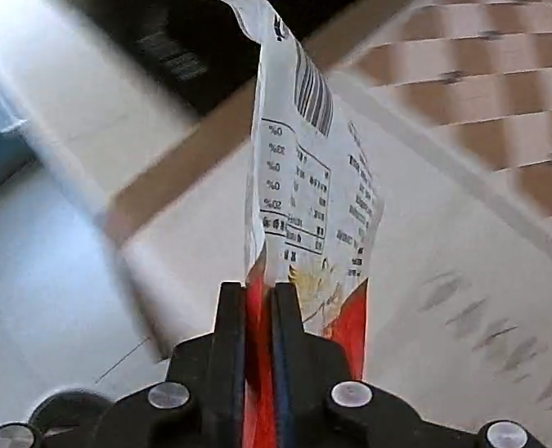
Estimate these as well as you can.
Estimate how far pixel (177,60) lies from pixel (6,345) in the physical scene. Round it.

96 centimeters

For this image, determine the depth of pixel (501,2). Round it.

45 centimeters

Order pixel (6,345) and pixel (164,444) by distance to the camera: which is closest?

Pixel (164,444)

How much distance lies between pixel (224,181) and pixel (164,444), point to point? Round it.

29 centimeters

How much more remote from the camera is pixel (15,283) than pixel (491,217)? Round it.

77 centimeters

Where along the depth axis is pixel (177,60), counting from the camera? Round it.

41 centimeters

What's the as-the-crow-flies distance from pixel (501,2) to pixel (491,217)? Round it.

26 centimeters

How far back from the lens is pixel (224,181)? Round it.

36 centimeters

